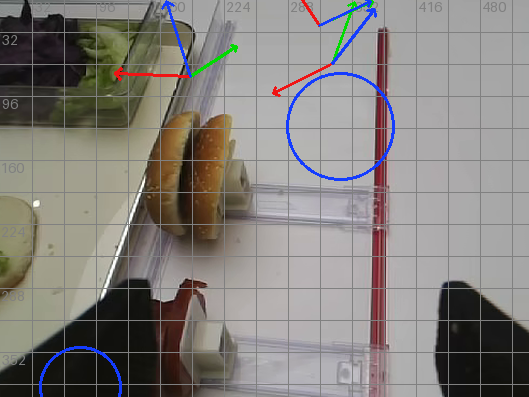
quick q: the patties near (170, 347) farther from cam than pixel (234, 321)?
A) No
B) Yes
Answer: A) No
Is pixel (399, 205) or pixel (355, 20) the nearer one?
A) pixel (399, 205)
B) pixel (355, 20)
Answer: A) pixel (399, 205)
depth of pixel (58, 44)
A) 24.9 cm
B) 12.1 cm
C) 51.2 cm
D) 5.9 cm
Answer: C) 51.2 cm
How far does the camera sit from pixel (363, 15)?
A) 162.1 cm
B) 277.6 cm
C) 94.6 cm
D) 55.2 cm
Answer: D) 55.2 cm
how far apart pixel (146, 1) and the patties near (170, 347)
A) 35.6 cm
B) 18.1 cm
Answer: A) 35.6 cm
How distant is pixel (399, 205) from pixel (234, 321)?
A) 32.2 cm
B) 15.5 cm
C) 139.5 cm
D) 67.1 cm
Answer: B) 15.5 cm
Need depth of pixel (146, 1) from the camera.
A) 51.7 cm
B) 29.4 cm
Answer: A) 51.7 cm
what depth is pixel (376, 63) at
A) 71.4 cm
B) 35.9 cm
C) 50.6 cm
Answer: C) 50.6 cm
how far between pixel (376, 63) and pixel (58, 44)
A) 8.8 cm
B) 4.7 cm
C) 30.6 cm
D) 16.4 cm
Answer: C) 30.6 cm
